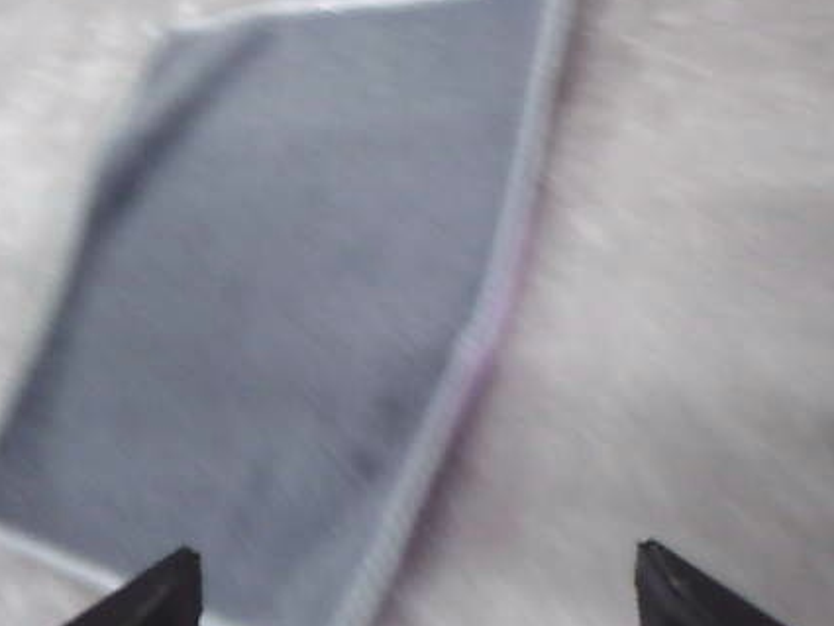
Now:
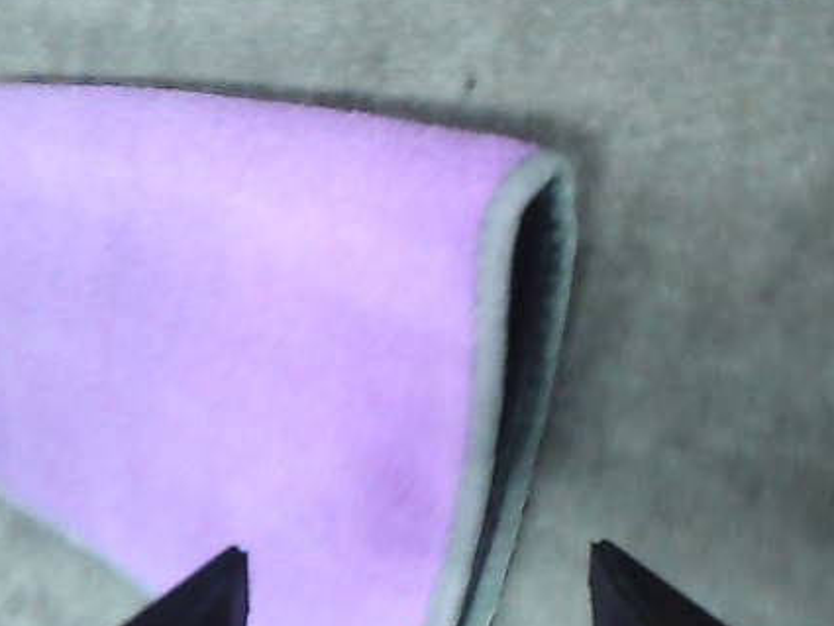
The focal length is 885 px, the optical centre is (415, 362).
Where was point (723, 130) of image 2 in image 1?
[589, 351]
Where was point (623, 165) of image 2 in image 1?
[534, 365]
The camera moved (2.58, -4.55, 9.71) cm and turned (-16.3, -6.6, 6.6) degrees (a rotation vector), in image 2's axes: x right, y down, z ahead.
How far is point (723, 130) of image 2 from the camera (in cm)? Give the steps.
Match in image 1: (589, 351)
Lens distortion: small
Corrected for the turn = (589, 351) rotated by (16.3, 6.6, -6.6) degrees = (692, 59)
Shift in y = 59 - 130 = -71 px
Pixels from centre = 59 - 362 = -303 px
Depth = (focal length × move down - pixels from centre × move ahead) / shift = (885 × (-4.55) - (-303) × 9.71) / (-71) = (-4026.75 - (-2942.13)) / (-71) = -1084.62 / (-71) = 15.3 cm
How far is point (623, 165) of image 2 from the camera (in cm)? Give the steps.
Match in image 1: (534, 365)
Lens distortion: small
Corrected for the turn = (534, 365) rotated by (16.3, 6.6, -6.6) degrees = (632, 83)
Shift in y = 83 - 165 = -82 px
Pixels from centre = 83 - 362 = -279 px
Depth = (focal length × move down - pixels from centre × move ahead) / shift = (885 × (-4.55) - (-279) × 9.71) / (-82) = (-4026.75 - (-2709.09)) / (-82) = -1317.66 / (-82) = 16.1 cm
